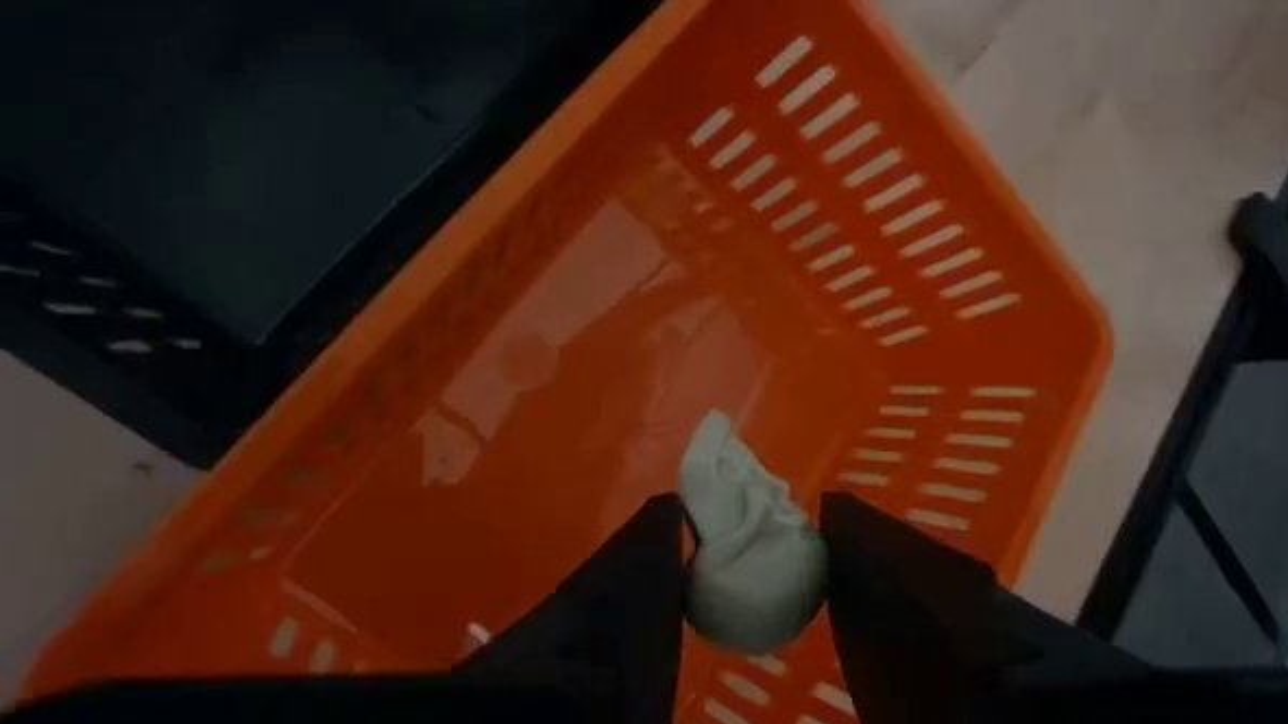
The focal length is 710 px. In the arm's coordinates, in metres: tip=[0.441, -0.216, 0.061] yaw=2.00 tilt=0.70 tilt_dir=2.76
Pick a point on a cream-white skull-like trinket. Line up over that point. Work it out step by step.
Cream-white skull-like trinket: pixel (746, 552)
Spot straight below the gripper: (614, 508)
Gap right in the image ~ -0.012 m (measured in the arm's xy plane; from this camera angle, the point appears right of the landing spot)
Gap up in the image ~ -0.002 m
Image right, in the arm's axes = (cos(yaw), sin(yaw)) = (cos(2.00), sin(2.00)) = (-0.416, 0.909)
Image up, in the arm's axes = (-sin(yaw), cos(yaw)) = (-0.909, -0.416)
Move = gap right * image right + gap up * image up = -0.012 * (-0.416, 0.909) + (-0.002) * (-0.909, -0.416) = (0.007, -0.010) m
Target = tip + move = (0.441, -0.216) + (0.007, -0.010) = (0.448, -0.226) m
Distance to move = sqrt(0.007**2 + (-0.010)**2) = 0.012 m
Already lined up (within 0.02 m)? 0.012 < 0.02, so yes
